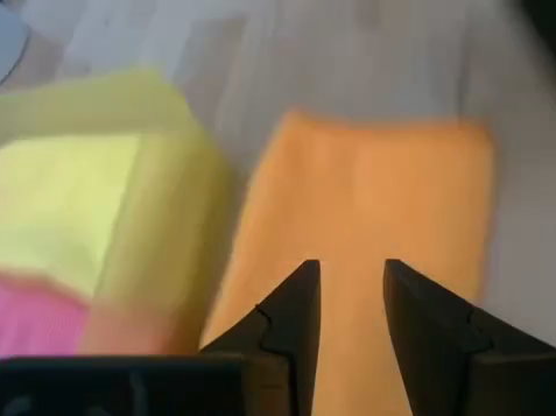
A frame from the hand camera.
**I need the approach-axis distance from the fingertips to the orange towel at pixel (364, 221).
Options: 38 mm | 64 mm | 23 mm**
64 mm

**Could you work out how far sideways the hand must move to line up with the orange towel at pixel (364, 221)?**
Right: 10 mm

